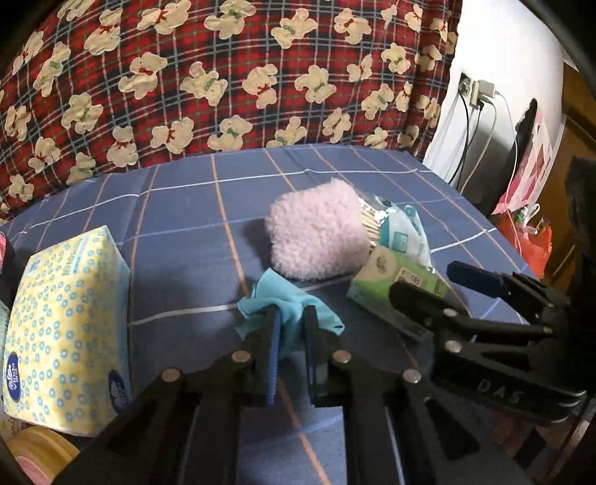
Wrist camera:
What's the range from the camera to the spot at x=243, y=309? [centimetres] 13.1 centimetres.
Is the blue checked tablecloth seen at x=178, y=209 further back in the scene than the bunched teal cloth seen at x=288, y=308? Yes.
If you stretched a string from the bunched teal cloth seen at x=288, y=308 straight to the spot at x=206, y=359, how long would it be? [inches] Roughly 2.4 inches.
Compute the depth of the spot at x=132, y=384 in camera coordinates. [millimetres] It's roughly 96 millimetres from the lens.
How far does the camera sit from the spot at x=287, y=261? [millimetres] The spot at x=287, y=261 sits about 153 millimetres away.
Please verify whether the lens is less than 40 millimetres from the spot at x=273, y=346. No.
